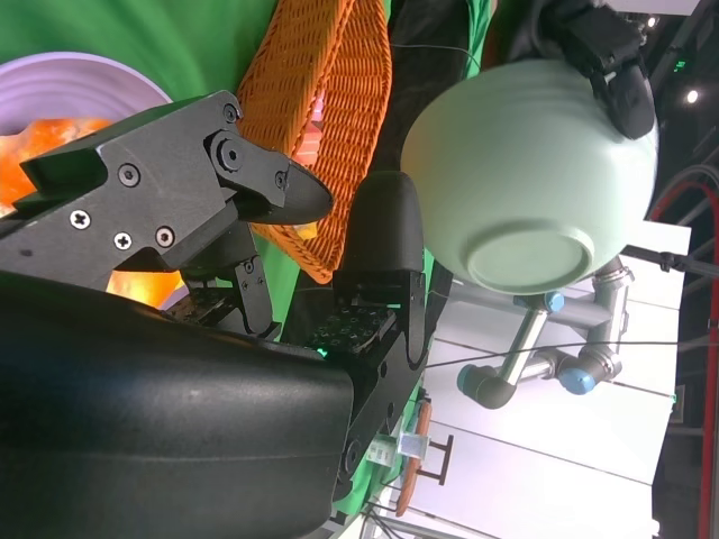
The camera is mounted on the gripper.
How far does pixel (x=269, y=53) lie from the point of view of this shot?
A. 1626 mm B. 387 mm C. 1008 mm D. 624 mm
B. 387 mm
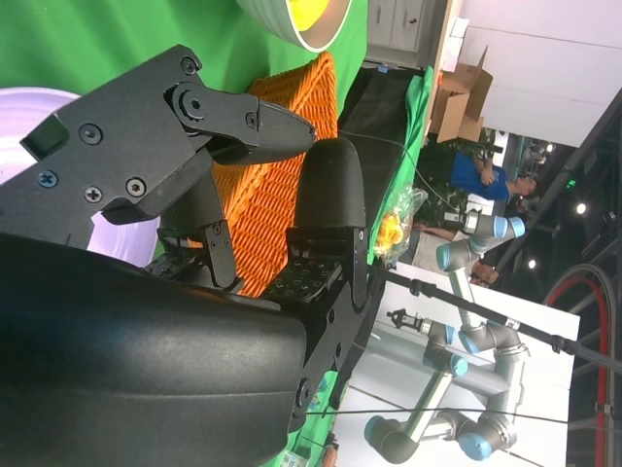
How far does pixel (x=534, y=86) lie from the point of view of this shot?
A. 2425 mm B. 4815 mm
A. 2425 mm
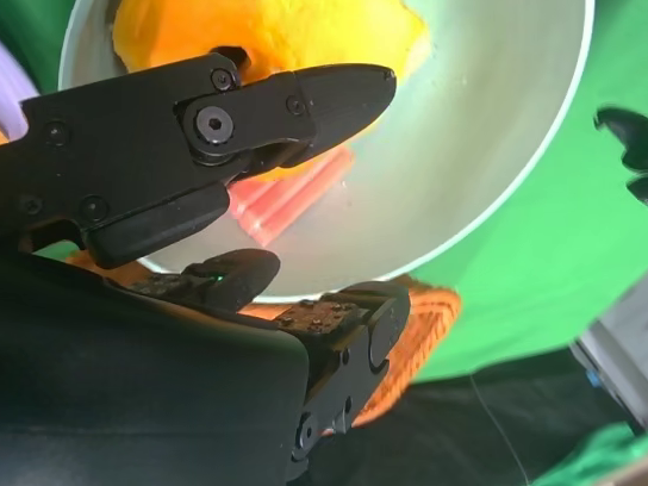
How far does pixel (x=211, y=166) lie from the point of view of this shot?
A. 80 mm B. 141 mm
A. 80 mm
